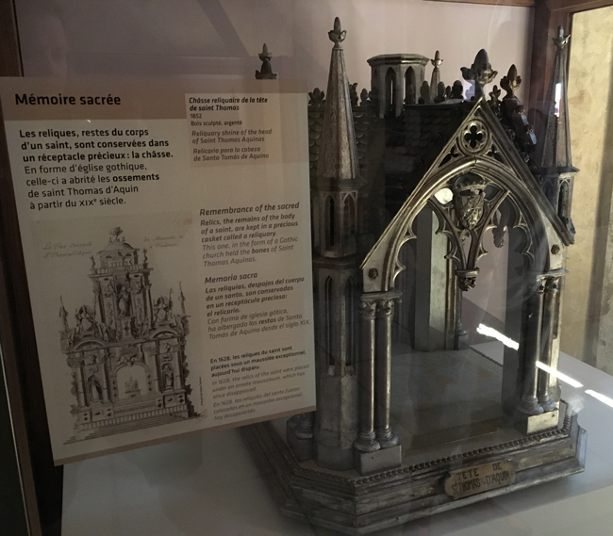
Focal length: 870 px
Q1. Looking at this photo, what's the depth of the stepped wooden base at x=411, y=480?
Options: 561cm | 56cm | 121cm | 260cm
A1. 121cm

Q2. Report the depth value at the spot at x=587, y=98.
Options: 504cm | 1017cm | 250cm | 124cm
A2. 124cm

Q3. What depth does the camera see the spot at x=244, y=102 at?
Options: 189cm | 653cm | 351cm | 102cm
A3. 102cm

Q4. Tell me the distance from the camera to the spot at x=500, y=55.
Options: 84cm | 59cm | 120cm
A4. 120cm

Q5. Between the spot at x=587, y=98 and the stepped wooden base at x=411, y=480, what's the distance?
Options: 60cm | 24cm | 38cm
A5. 60cm

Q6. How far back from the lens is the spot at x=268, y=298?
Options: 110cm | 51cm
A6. 110cm

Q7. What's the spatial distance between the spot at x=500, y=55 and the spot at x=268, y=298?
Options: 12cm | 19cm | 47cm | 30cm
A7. 47cm

